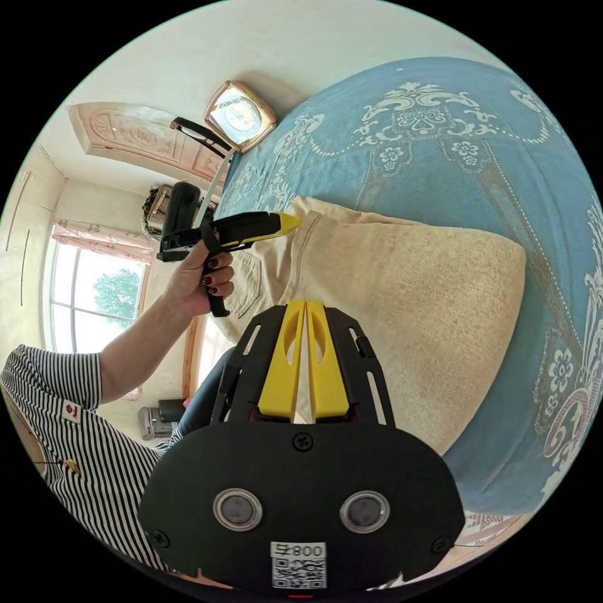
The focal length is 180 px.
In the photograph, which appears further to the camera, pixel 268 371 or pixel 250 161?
pixel 250 161

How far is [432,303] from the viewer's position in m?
0.115

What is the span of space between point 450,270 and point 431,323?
0.143 feet

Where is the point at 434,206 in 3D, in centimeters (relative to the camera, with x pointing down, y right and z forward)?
(-10.7, 14.1, 13.9)

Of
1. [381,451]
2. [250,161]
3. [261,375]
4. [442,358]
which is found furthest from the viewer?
[250,161]

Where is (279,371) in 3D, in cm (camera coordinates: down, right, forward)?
(2.8, -1.0, 7.3)

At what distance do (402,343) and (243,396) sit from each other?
0.126m

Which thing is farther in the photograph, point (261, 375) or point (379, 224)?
point (379, 224)

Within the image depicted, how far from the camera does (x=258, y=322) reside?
9.7cm

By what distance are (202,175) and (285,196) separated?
1.787 m

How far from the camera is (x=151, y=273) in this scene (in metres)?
2.085

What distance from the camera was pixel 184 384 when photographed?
278.8cm

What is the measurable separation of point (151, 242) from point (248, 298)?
279.0 centimetres

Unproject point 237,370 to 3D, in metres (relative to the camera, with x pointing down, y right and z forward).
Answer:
(0.028, -0.029, 0.073)

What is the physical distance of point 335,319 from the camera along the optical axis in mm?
101

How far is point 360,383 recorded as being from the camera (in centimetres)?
6.8

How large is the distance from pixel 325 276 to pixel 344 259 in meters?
0.032

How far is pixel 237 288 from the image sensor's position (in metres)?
0.378

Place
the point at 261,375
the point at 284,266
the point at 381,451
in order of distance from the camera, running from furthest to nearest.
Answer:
1. the point at 284,266
2. the point at 261,375
3. the point at 381,451

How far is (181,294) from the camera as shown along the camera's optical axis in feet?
0.624

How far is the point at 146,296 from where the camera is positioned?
2.123 meters

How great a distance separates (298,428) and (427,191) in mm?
242

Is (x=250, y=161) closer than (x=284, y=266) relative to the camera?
No
